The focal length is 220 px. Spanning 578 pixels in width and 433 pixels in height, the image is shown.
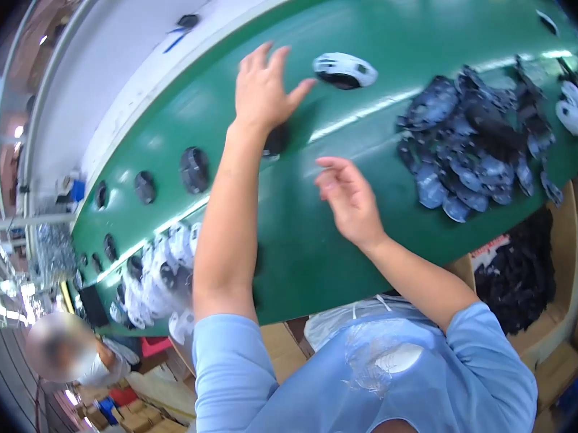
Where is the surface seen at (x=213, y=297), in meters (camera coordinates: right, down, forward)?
(-0.096, 0.103, 0.260)

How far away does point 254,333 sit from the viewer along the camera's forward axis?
23.8 centimetres

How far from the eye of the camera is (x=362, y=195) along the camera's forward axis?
28.8cm

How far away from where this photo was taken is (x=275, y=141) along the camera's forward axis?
15.56 inches

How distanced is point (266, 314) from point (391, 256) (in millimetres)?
283

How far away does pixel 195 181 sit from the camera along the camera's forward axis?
18.06 inches

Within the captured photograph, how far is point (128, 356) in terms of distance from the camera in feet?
3.347

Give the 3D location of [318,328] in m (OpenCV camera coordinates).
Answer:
(0.072, 0.275, 0.494)

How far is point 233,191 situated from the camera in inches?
10.93

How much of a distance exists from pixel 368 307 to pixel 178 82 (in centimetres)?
75.6

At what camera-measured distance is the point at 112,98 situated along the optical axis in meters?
0.647

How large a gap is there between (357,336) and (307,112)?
1.373 ft

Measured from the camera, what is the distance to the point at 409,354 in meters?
0.243

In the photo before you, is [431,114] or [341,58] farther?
[341,58]

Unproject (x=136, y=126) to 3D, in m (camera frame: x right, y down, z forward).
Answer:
(-0.514, -0.303, 0.572)

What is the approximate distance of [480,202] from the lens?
0.266 meters

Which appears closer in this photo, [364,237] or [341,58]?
[364,237]

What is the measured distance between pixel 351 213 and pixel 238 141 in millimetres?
180

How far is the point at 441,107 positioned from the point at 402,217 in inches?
8.24

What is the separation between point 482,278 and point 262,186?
0.664m
